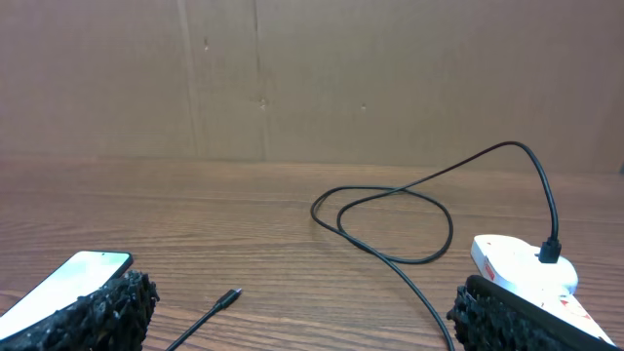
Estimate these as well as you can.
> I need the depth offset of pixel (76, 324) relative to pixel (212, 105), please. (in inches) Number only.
-21.8
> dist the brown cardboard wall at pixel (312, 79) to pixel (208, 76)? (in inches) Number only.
7.8
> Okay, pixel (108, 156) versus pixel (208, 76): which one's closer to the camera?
pixel (208, 76)
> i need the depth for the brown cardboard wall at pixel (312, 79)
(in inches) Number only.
22.6
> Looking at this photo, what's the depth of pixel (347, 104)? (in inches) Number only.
23.0
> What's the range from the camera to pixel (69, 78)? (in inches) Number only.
24.8
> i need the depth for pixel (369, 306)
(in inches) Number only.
12.4
